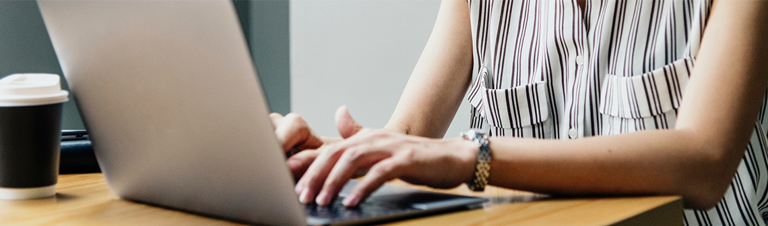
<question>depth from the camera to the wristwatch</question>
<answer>76.1cm.</answer>
